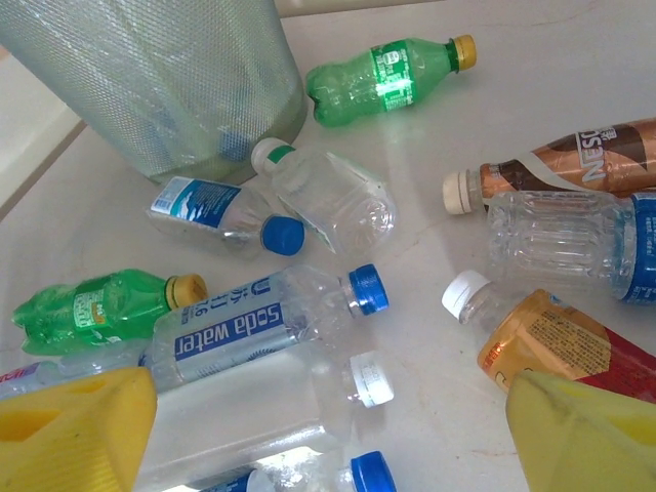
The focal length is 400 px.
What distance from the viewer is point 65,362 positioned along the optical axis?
322 millimetres

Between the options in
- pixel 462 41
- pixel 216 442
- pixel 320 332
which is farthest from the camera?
pixel 462 41

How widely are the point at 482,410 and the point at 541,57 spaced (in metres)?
0.338

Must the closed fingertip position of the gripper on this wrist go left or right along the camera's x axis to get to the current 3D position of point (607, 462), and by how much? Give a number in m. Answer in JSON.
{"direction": "right", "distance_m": 0.043}

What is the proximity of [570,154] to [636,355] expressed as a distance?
13.0cm

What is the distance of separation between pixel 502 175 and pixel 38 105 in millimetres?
669

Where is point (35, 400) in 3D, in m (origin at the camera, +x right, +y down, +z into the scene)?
(-0.054, 0.029, 0.074)

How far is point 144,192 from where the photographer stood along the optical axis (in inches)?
18.51

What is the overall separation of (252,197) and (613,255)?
0.816 feet

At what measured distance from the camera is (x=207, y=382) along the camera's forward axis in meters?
0.251

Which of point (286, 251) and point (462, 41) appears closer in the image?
point (286, 251)

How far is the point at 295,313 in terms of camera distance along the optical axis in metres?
0.253

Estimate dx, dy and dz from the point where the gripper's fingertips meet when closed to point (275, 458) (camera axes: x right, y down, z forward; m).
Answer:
(-0.029, 0.084, 0.127)

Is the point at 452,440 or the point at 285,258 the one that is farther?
the point at 285,258

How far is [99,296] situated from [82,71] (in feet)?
0.558

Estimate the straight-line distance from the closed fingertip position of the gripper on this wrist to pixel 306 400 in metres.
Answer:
0.135

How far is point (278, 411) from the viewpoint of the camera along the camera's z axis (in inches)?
8.71

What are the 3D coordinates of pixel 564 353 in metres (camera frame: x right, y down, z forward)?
(0.113, 0.051, 0.189)

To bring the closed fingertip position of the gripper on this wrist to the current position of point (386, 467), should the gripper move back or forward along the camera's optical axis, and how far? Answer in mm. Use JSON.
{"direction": "forward", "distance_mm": 117}

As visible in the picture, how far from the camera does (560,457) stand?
7.5 centimetres

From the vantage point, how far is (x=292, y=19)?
1.966 ft

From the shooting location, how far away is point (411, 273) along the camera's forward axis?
30.4cm

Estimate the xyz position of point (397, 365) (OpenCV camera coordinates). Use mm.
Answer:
(48, 80, 269)

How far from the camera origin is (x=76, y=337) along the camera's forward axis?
31.4 centimetres

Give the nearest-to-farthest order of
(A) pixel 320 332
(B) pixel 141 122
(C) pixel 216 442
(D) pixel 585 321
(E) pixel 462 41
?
(D) pixel 585 321 < (C) pixel 216 442 < (A) pixel 320 332 < (B) pixel 141 122 < (E) pixel 462 41

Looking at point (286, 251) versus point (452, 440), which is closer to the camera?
point (452, 440)

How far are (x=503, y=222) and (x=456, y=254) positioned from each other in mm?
67
